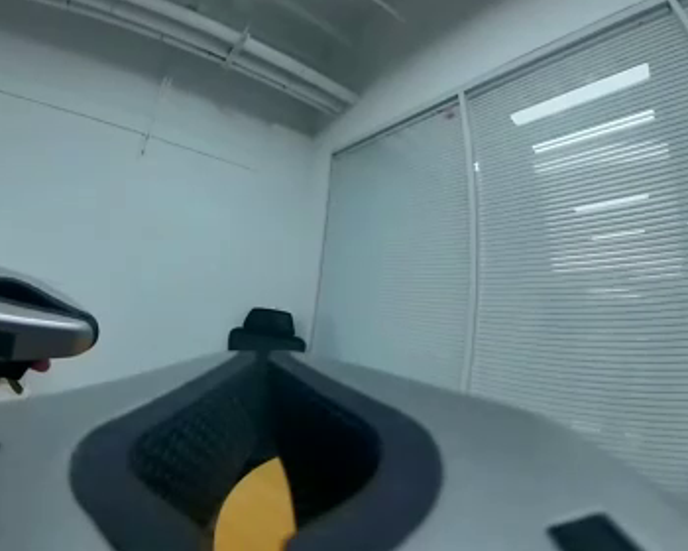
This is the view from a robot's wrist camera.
From the viewpoint of this photo, the spot at [266, 128] is 2.08 m away.
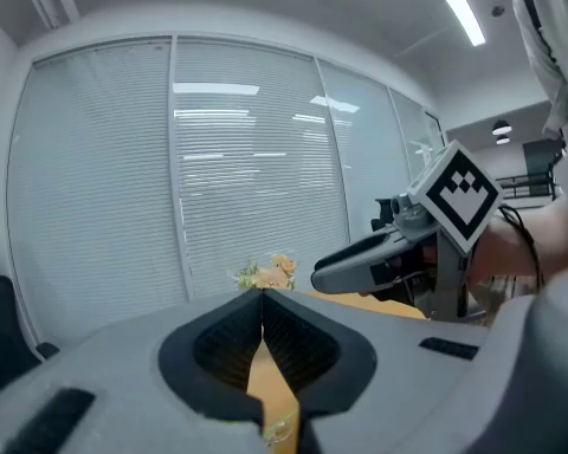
From the viewpoint of this photo, the spot at [296, 44] is 1.00 m away.
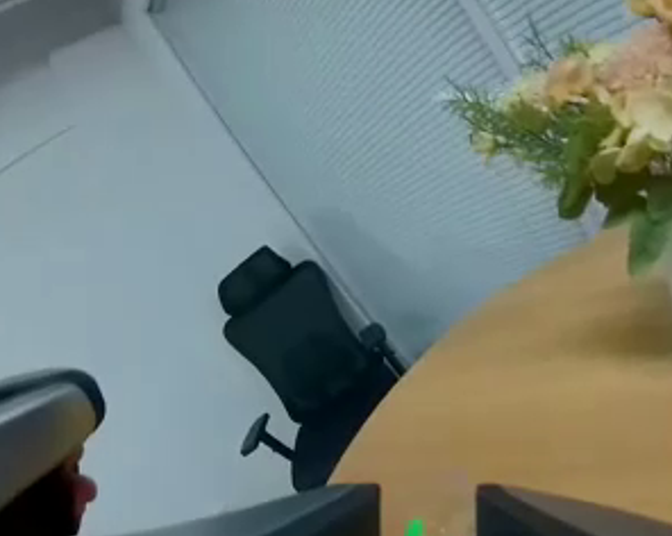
From the viewpoint of this photo, the spot at [530, 219] is 0.79 m away.
